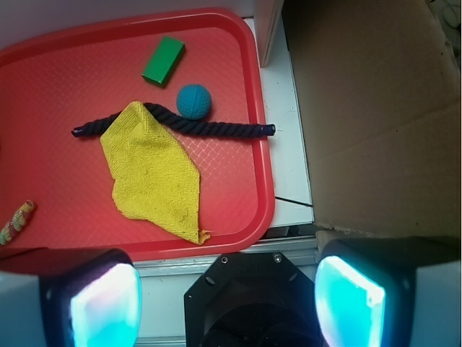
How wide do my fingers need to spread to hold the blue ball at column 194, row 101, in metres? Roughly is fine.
Close to 0.04 metres.
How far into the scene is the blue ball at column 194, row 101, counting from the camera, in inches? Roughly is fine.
Roughly 10 inches from the viewpoint.
